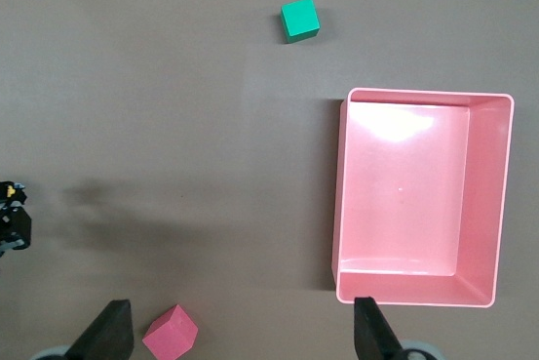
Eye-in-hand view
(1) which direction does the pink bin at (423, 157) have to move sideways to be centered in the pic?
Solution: left
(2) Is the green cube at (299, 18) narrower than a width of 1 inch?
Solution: no
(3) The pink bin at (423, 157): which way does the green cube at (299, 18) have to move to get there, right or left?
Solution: right
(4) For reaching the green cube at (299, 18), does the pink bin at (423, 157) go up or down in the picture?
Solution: up
